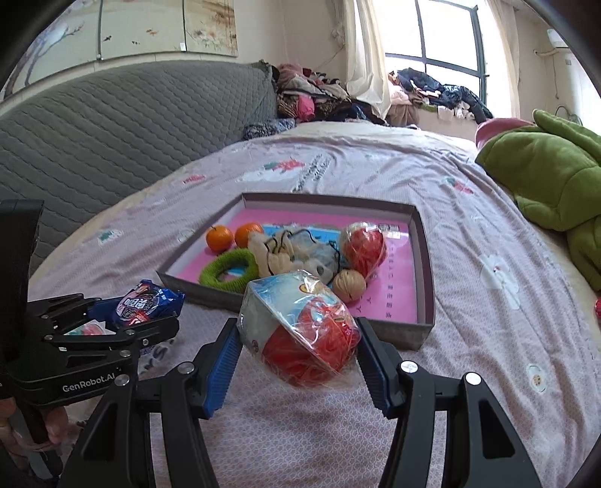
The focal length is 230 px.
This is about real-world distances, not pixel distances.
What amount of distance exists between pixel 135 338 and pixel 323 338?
119 mm

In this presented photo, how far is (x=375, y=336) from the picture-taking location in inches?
3.75

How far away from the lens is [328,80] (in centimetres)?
189.2

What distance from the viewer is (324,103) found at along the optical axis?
1548 mm

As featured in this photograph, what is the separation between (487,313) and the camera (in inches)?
7.00

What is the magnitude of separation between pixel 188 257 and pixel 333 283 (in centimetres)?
20.1

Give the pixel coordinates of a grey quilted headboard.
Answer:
[113,131]

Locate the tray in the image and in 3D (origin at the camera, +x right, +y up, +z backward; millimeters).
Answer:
[425,263], at (137, -1, -224)

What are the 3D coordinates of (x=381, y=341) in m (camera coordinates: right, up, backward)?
(0.036, -0.034, -0.092)

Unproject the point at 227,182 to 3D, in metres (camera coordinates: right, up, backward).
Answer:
(-0.176, 0.197, -0.526)

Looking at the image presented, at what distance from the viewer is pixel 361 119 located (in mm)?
1670

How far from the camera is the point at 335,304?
0.350 feet

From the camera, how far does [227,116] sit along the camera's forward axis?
104.4 cm

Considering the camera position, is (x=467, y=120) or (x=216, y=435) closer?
(x=216, y=435)

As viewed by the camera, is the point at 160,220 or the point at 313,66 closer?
the point at 160,220

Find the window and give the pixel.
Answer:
[449, 37]

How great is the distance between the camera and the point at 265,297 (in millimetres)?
102

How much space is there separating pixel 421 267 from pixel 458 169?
1.664ft

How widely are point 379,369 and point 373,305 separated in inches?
5.62

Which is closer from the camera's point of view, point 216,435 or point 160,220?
point 216,435
